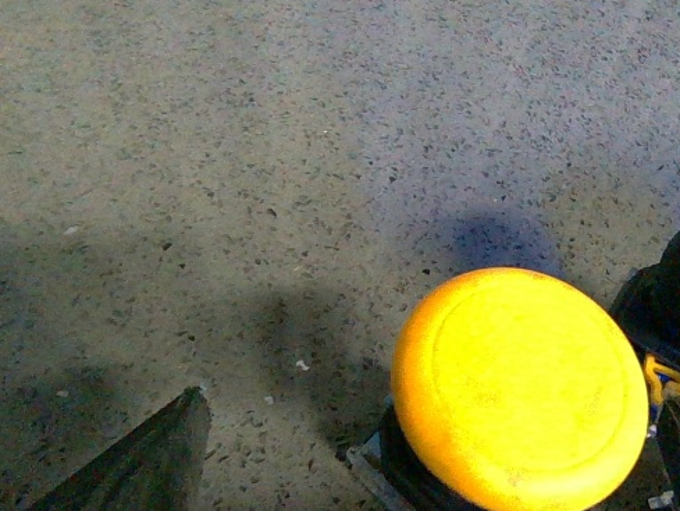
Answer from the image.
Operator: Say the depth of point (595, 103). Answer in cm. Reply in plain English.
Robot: The camera is separated from point (595, 103) by 22.9 cm.
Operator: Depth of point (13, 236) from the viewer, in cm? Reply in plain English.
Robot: Relative to the camera, point (13, 236) sits at a depth of 17.7 cm.
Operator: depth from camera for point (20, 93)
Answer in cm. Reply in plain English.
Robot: Measured from the camera, point (20, 93) is 21.9 cm away.
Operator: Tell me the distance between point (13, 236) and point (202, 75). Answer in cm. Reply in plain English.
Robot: Taking depth into account, point (13, 236) and point (202, 75) are 9.5 cm apart.
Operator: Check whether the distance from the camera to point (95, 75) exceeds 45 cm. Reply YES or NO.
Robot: NO
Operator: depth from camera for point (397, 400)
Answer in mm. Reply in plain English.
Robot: Point (397, 400) sits 76 mm from the camera.
